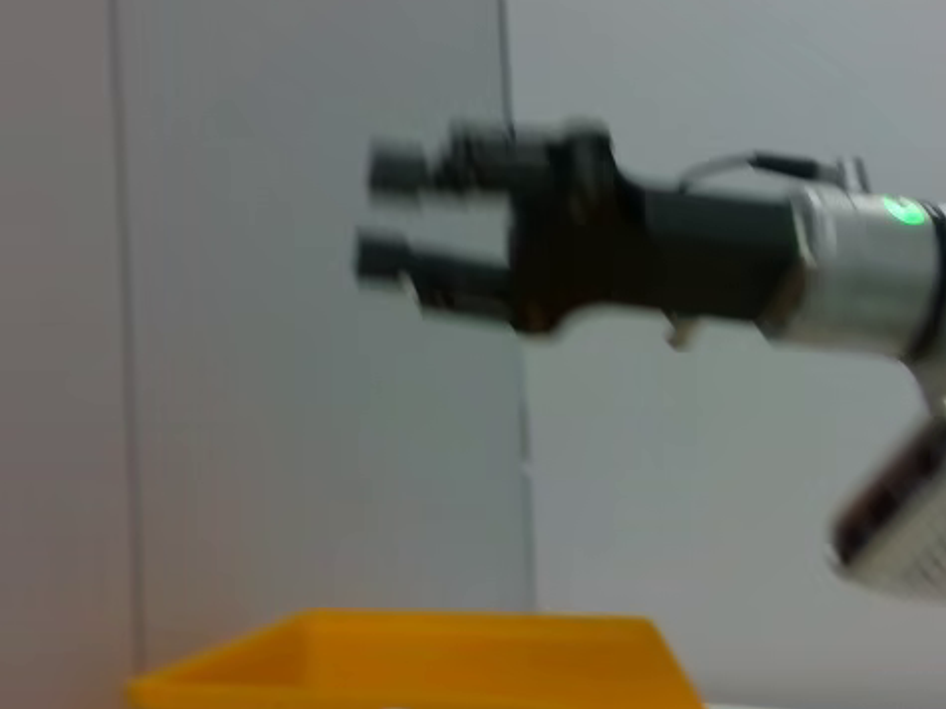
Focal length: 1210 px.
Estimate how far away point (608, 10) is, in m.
0.882
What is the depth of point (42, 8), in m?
0.527
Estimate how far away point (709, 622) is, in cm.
84.2
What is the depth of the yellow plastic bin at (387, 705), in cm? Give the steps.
True span ≈ 23.9 cm
Opposite edges: (136, 705), (700, 705)
Apparent span = 700 - 136 = 564 px
Depth = focal length · true span / apparent span = 1210 · 23.9 / 564 = 51.3 cm
